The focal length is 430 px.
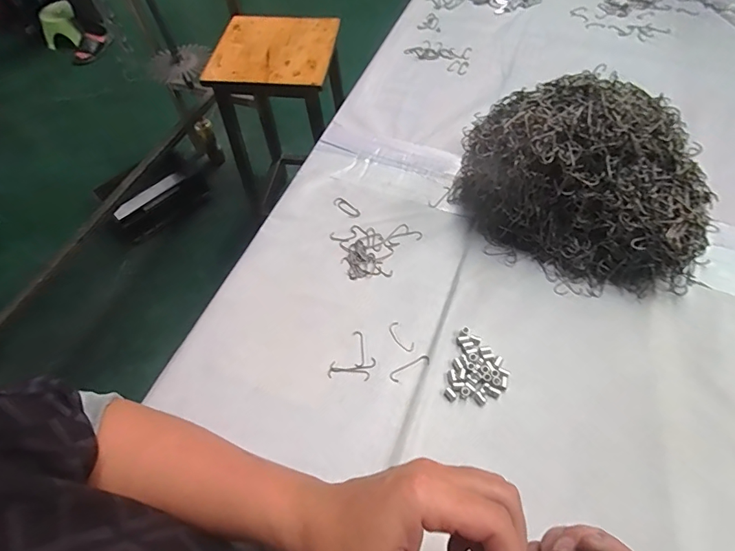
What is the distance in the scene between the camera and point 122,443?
277 millimetres

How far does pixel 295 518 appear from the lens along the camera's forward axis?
231mm

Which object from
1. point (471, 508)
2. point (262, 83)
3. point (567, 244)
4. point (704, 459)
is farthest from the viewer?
point (262, 83)

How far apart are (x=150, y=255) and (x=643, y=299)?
1558 millimetres

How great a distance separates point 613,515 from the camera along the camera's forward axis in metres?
0.381

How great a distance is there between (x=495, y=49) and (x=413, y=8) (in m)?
0.215

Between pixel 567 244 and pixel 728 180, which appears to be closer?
pixel 567 244

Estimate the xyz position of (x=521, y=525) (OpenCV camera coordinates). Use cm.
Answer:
(7.6, 12.4, 21.6)

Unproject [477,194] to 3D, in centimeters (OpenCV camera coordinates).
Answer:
(14.2, -10.4, 56.1)

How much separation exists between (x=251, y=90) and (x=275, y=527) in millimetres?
1098

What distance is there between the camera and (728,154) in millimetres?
609

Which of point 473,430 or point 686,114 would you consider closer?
point 473,430

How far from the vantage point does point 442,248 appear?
535 mm

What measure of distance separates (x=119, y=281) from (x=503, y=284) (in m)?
1.452

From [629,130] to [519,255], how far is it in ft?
0.559

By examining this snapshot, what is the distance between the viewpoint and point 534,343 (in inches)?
18.21

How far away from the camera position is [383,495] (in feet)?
0.710

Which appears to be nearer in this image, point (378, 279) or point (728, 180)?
point (378, 279)

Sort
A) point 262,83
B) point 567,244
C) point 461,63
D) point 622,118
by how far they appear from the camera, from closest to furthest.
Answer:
point 622,118
point 567,244
point 461,63
point 262,83

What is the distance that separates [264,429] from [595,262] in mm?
400

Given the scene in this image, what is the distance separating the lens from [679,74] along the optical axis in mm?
715

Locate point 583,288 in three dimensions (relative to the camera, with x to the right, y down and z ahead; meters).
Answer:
(0.248, 0.015, 0.497)

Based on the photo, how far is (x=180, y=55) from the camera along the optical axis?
4.571 ft
